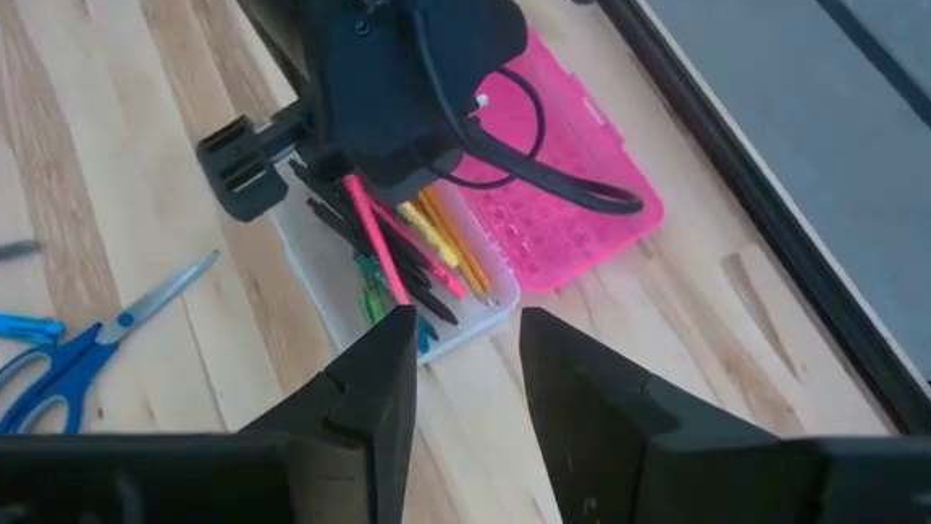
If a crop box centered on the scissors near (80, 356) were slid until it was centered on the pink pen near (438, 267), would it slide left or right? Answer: Right
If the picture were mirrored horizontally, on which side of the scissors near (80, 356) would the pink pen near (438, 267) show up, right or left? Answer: Left
